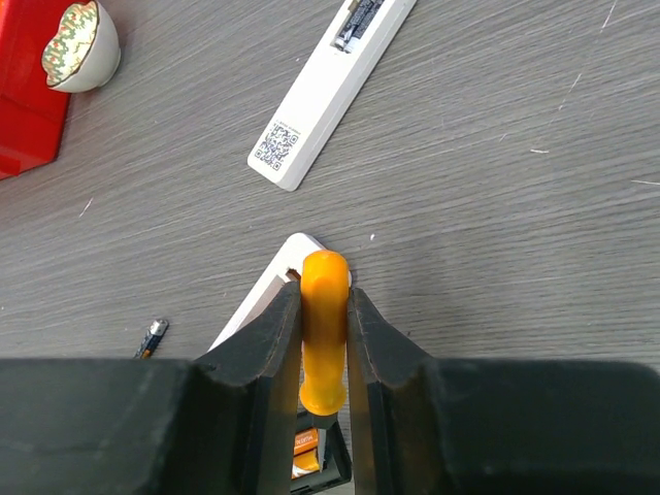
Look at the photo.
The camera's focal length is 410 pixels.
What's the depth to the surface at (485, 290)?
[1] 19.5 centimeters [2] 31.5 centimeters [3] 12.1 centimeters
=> 1
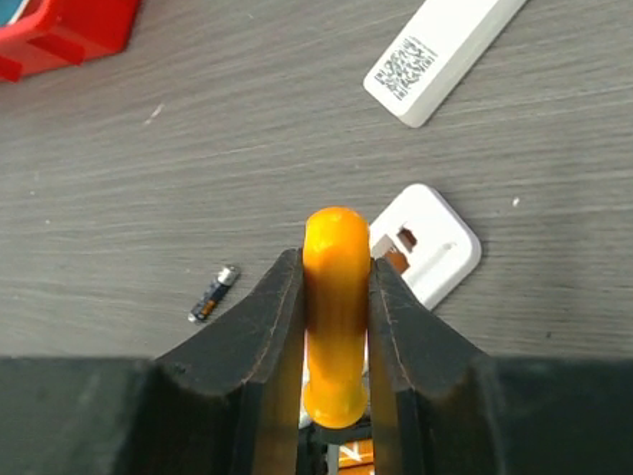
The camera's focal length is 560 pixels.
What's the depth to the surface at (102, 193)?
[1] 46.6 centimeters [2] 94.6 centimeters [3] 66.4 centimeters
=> 1
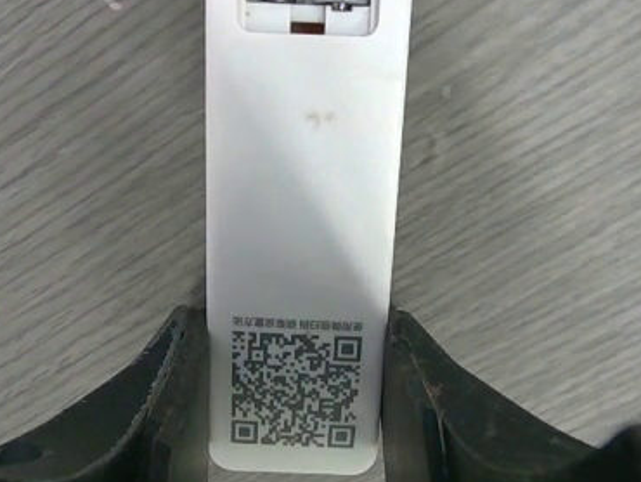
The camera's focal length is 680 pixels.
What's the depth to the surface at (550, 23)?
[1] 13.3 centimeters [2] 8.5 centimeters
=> 1
